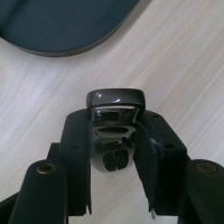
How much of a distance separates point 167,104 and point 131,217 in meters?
0.114

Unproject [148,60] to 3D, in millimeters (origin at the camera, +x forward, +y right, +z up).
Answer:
(226, 32, 46)

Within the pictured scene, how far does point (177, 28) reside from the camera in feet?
0.744

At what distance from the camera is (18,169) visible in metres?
0.220

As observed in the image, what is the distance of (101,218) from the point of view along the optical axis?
0.766 ft

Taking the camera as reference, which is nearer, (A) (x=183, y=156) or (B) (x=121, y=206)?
(A) (x=183, y=156)

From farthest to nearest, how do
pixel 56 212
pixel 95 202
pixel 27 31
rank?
1. pixel 95 202
2. pixel 27 31
3. pixel 56 212

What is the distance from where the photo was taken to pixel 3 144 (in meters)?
0.217

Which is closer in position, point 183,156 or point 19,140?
point 183,156

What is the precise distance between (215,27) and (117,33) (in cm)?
9.0

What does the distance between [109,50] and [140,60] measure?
30mm

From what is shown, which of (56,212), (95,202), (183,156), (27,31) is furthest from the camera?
(95,202)

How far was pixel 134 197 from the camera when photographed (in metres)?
0.235

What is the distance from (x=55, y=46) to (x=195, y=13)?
5.12 inches

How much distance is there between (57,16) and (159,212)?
0.617 ft

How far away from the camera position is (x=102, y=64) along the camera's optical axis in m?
0.222

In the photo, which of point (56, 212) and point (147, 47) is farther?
point (147, 47)

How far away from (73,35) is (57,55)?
0.085ft

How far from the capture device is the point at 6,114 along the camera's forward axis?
0.215 meters

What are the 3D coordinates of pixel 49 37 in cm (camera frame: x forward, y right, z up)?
(21.4, -5.6, 6.7)

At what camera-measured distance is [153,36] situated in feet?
0.738

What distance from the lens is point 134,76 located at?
0.740ft

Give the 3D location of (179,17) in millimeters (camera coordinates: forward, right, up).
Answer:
(226, 61, 86)
